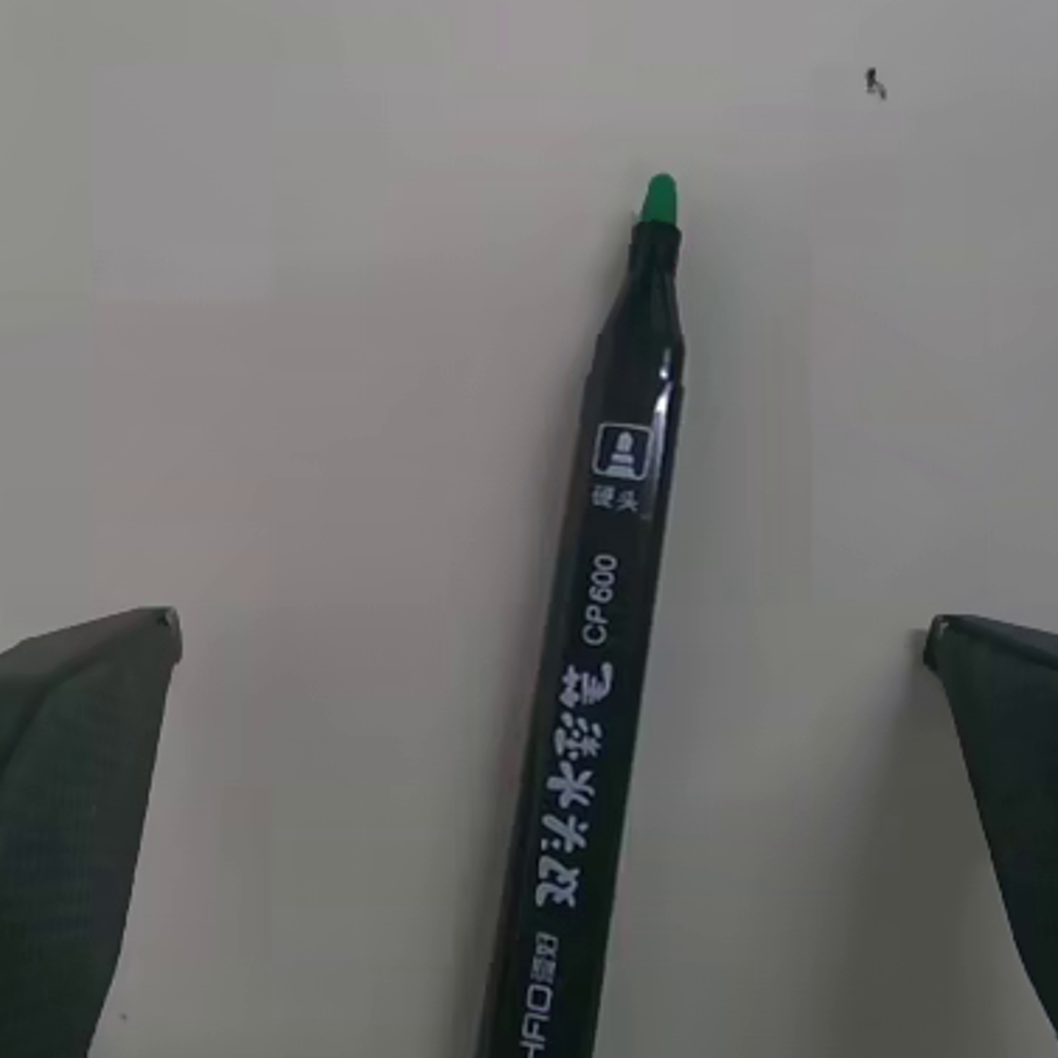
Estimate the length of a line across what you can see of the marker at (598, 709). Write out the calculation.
Actual size ≈ 1.0 cm
Edges: (532, 699), (637, 715)
Apparent size = √((637 - 532)² + (715 - 699)²) = 106 px
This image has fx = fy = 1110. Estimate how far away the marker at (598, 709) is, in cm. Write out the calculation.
Distance = focal length · actual size / apparent size = 1110 · 1.0 / 106 = 10.5 cm
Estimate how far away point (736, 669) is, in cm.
11.4
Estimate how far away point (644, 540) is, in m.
0.106
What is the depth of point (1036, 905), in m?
0.085
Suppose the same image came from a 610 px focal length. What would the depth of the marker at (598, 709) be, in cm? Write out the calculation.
Distance = focal length · actual size / apparent size = 610 · 1.0 / 106 = 5.8 cm
